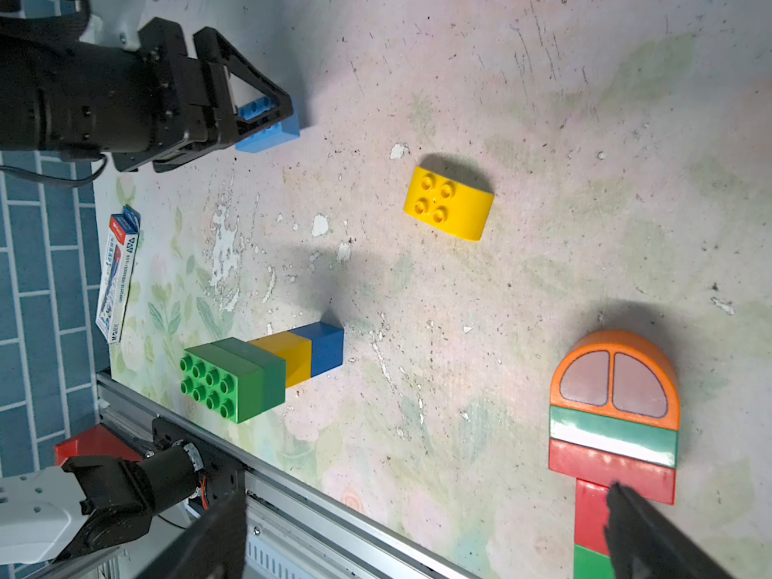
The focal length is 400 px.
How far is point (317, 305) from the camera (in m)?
0.370
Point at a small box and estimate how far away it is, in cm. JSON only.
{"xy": [124, 223], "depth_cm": 55.4}
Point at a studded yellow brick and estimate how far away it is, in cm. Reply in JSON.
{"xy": [444, 204], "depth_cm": 26.5}
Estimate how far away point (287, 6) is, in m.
0.353
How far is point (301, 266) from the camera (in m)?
0.377
